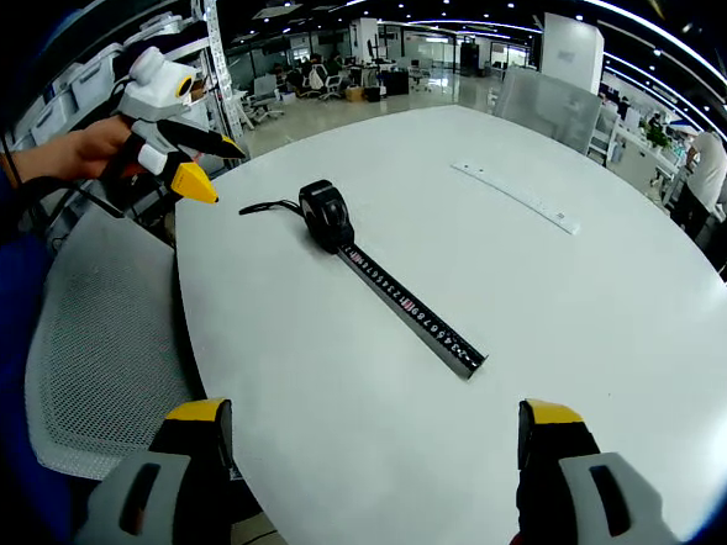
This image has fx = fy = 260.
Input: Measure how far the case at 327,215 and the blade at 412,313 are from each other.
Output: Approx. 6.4in.
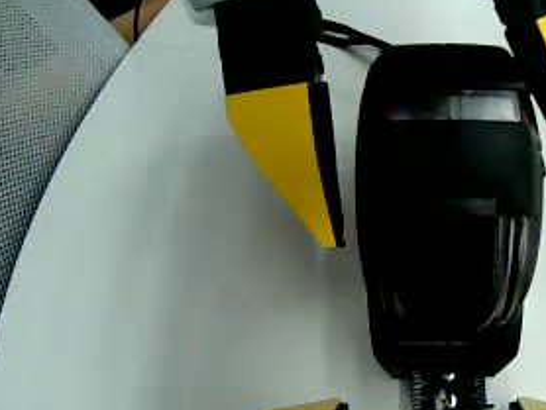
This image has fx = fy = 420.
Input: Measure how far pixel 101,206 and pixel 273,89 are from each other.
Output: Approx. 6.5in.
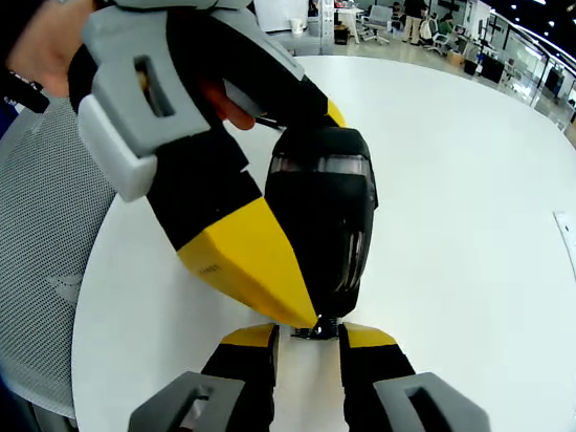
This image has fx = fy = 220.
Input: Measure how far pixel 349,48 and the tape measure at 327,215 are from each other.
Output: Approx. 149.2in.
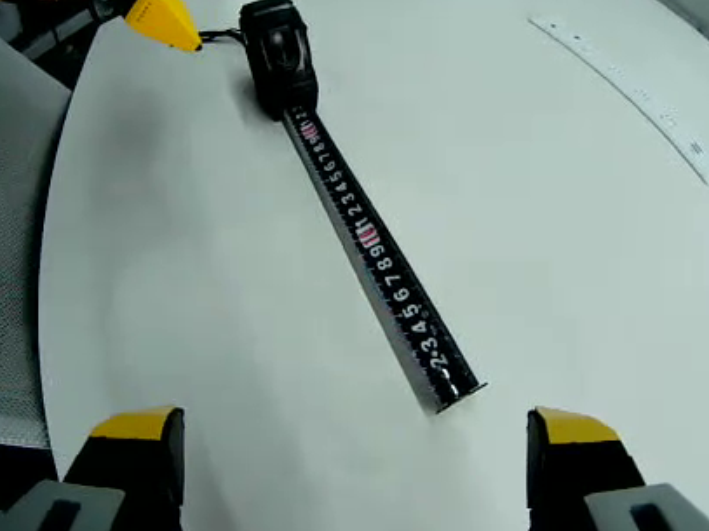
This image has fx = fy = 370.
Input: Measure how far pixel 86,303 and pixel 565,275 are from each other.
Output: Approx. 12.3in.
